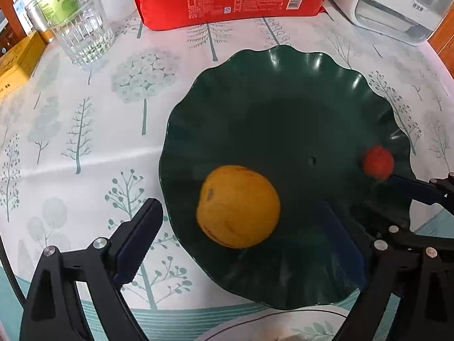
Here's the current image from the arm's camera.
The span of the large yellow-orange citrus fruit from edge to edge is 5.0 cm.
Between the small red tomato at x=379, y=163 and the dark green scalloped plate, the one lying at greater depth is the dark green scalloped plate.
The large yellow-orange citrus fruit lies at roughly 11.1 cm from the camera.
